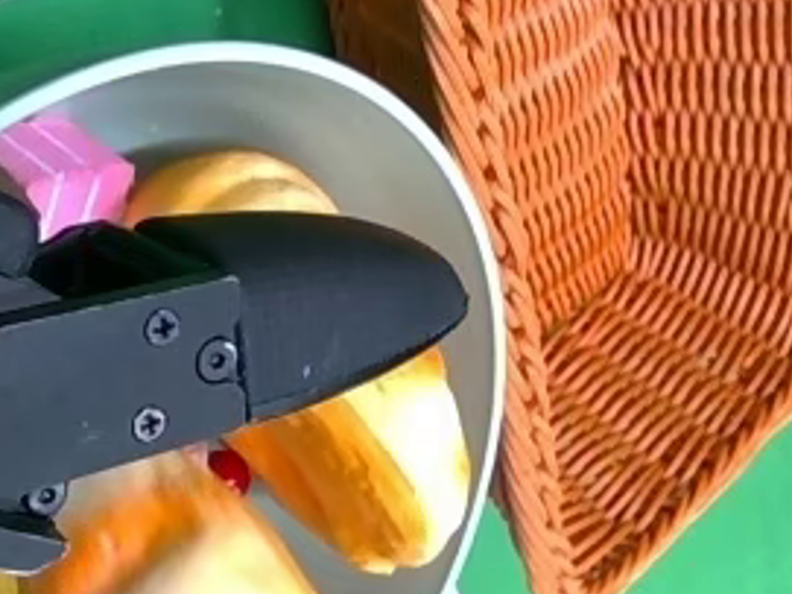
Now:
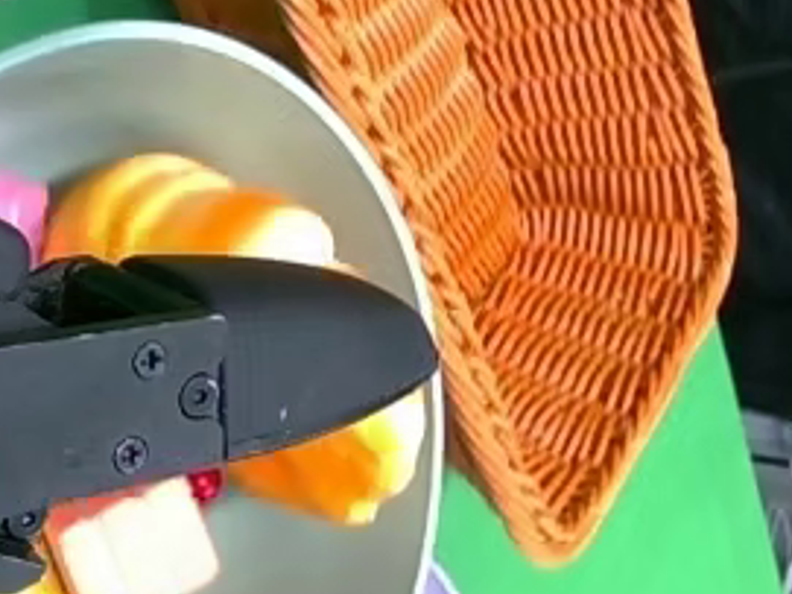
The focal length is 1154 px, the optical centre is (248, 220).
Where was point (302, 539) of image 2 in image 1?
[317, 552]
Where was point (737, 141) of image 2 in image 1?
out of view
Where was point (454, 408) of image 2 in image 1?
[505, 459]
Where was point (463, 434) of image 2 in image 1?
[507, 484]
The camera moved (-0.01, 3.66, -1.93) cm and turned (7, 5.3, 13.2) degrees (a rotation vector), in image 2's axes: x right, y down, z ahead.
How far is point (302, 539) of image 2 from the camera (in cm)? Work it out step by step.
In image 1: (317, 552)
Lens distortion: small
With the camera's turn undone = (317, 552) rotated by (-7, -5.3, -13.2) degrees = (305, 694)
Shift in y = 694 - 539 = 155 px
Pixels from centre = 694 - 220 = 474 px
Depth = (focal length * move down - pixels from centre * move ahead) / shift = (1154 * 3.66 - 474 * (-1.93)) / 155 = (4223.64 - (-914.82)) / 155 = 5138.46 / 155 = 33.2 cm
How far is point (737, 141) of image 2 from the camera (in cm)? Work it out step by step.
In image 1: out of view, so can't triangulate
Depth ≈ 90.7 cm
